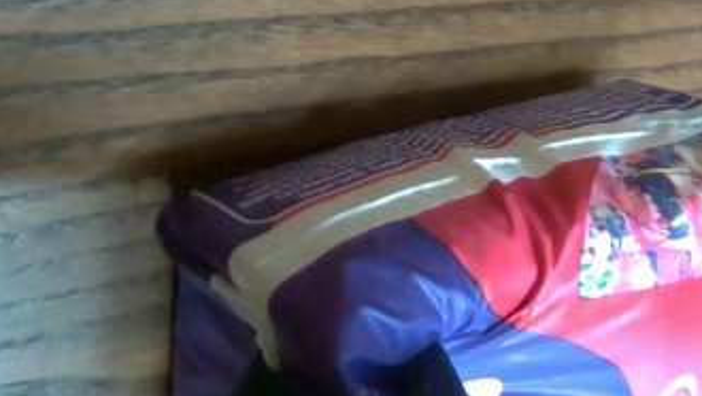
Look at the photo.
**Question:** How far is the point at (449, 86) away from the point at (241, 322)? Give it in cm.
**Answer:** 6.7 cm

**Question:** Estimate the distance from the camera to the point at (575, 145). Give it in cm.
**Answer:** 11.5 cm

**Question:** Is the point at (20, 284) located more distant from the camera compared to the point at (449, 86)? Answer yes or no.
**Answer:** No

